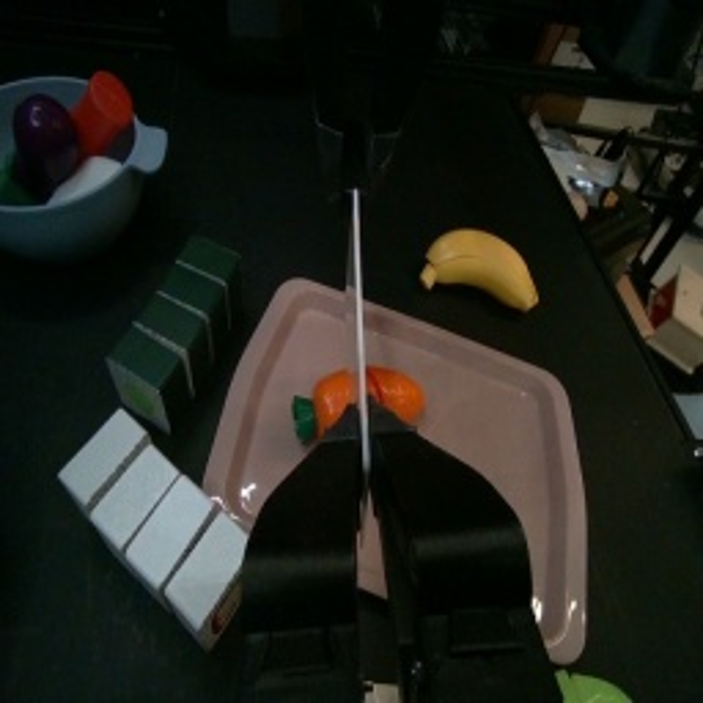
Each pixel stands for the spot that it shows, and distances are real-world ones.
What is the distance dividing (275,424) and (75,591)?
126 millimetres

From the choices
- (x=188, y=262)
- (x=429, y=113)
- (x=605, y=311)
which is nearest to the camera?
(x=188, y=262)

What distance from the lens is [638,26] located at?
0.557 metres

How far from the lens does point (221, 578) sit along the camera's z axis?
0.200m

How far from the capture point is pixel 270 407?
28.8cm

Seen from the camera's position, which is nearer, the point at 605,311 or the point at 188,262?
the point at 188,262

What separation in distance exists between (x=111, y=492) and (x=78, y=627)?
0.055 metres

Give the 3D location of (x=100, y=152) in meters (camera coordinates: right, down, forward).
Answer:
(-0.191, -0.115, 0.323)

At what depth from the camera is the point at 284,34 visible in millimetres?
512

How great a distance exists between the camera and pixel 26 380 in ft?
0.902

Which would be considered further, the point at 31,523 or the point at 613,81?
the point at 613,81

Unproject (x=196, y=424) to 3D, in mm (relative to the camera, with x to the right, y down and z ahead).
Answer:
(-100, 33, 274)

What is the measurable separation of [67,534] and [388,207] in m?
0.317

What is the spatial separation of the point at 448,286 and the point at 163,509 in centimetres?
26.0

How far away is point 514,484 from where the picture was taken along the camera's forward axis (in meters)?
0.283

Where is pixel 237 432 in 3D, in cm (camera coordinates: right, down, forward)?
(-7.1, 3.6, 26.3)

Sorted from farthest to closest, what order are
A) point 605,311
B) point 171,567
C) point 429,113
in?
1. point 429,113
2. point 605,311
3. point 171,567

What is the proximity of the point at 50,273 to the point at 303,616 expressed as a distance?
34.2 cm

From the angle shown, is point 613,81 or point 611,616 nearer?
point 611,616

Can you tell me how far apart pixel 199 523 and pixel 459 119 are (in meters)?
0.453

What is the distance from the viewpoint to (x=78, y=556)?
228mm

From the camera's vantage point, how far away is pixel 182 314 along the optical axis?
26.5 centimetres

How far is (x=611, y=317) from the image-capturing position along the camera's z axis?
1.256 feet
